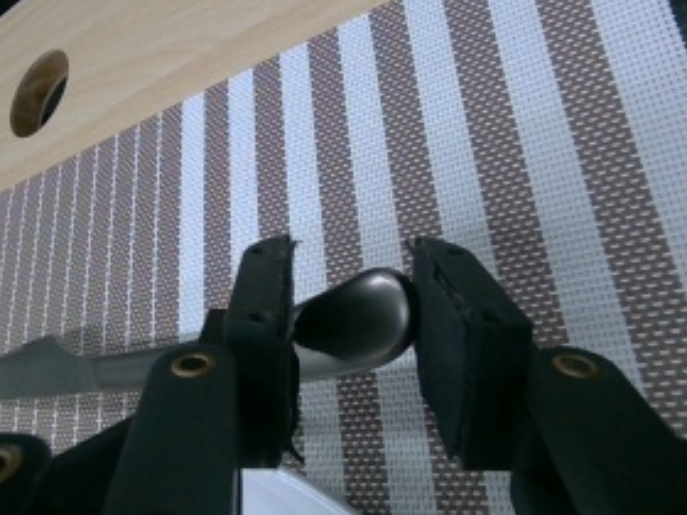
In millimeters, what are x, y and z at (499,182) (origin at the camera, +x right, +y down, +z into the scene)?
(38, -18, 134)

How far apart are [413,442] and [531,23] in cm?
11.0

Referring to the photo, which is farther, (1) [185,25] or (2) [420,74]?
(1) [185,25]

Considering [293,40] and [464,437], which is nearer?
[464,437]

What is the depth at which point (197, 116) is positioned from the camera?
0.639 feet

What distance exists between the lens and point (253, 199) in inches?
6.72

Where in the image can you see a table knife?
(62,369)

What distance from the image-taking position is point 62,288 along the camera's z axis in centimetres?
21.0

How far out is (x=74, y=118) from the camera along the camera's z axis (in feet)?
0.784

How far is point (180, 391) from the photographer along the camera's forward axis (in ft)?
0.213

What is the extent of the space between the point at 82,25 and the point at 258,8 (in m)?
0.122

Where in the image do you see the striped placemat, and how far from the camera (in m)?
(474, 136), 0.140 m

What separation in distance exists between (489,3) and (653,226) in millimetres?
75

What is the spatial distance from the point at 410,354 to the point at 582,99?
0.073 metres

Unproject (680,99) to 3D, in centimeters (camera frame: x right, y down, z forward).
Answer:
(7.3, -3.4, 11.9)

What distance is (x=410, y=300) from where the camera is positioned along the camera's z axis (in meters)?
0.091

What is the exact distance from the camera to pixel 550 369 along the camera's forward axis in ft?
0.233

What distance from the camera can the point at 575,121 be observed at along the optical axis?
0.128m

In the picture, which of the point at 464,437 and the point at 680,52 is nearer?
the point at 464,437
